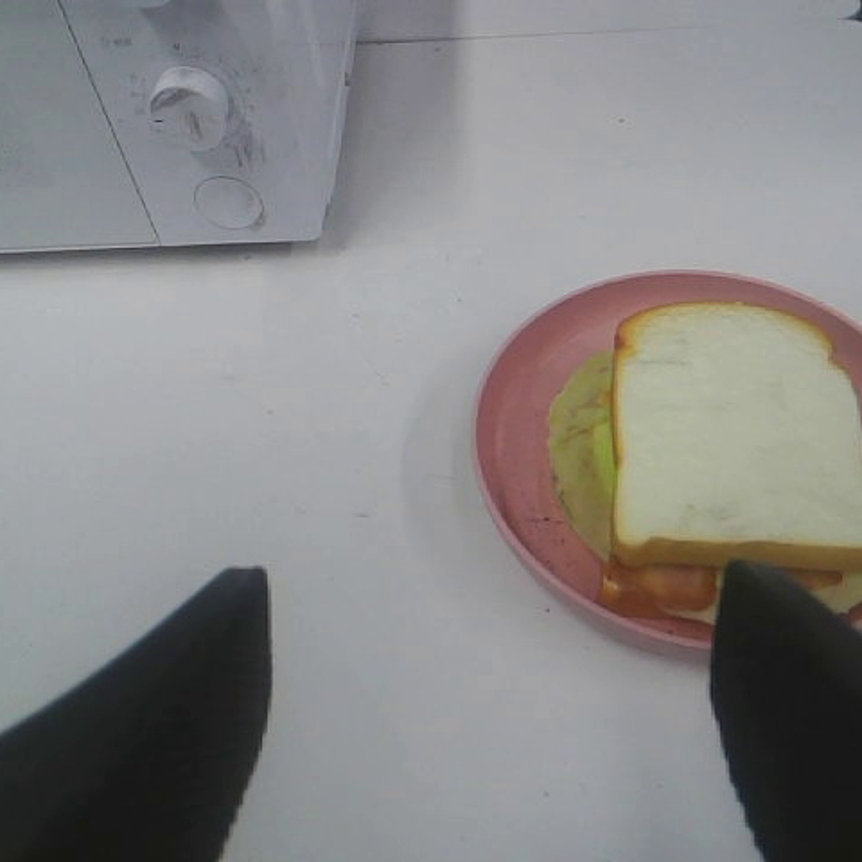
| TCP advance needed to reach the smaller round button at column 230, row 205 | 40.3 cm. |
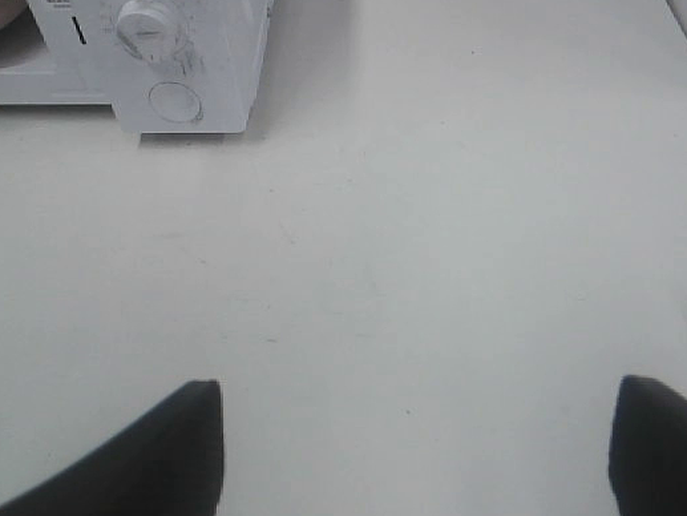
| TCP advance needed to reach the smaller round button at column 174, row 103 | 39.2 cm. |
